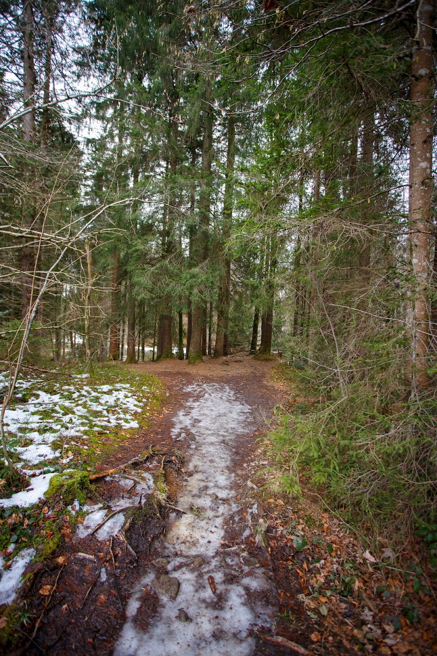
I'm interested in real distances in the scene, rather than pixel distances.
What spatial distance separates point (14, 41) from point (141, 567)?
8.86 m

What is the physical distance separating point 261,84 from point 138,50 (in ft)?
31.0

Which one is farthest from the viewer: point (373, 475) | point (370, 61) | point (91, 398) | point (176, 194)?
point (176, 194)

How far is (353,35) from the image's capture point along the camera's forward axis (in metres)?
3.07

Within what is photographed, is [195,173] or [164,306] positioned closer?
[195,173]

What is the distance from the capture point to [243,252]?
5.01m

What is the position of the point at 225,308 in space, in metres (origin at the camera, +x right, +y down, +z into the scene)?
(0.33, -0.95, 12.94)

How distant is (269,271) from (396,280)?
4043 millimetres

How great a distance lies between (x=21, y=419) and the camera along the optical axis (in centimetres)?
429

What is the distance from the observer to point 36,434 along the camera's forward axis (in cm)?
394

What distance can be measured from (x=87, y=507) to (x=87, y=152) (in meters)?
10.8

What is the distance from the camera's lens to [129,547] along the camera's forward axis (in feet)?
8.42

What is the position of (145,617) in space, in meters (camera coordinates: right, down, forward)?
(-0.56, 2.22, 2.08)

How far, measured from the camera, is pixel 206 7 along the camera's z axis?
13.1 feet

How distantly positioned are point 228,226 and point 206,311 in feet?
15.8

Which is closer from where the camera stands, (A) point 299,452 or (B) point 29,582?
(B) point 29,582

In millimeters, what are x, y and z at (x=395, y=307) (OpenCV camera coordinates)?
(1965, -231, 2988)

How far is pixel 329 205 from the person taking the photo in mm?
3582

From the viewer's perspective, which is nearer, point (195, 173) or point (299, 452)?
point (299, 452)

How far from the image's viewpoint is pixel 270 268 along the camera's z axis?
8.92m

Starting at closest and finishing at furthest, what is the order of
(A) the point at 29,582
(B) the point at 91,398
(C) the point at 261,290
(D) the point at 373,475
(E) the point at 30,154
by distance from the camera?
(A) the point at 29,582 < (D) the point at 373,475 < (E) the point at 30,154 < (B) the point at 91,398 < (C) the point at 261,290

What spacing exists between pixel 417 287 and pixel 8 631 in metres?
4.46

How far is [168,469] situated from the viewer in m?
3.89
